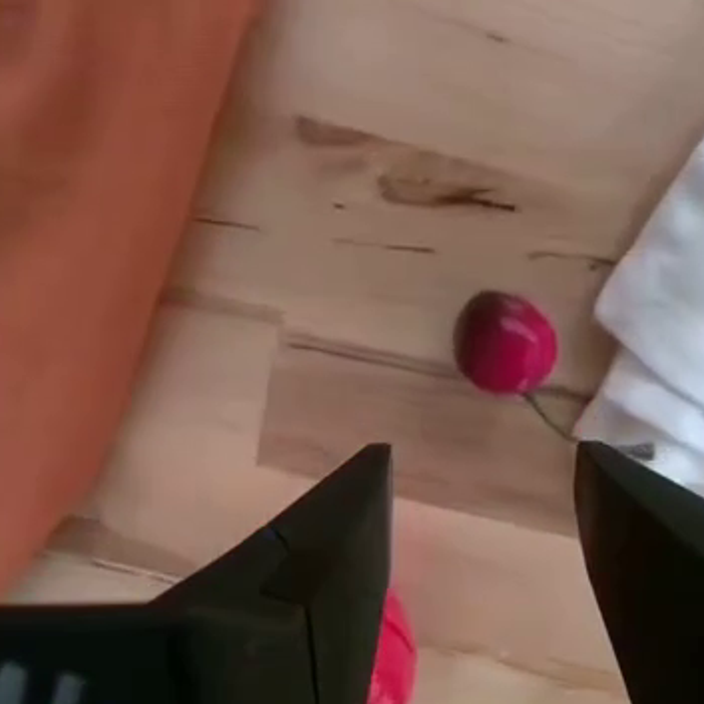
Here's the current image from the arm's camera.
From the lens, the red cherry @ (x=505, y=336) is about 13.6 cm away.
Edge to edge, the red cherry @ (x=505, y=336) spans 2.3 cm.
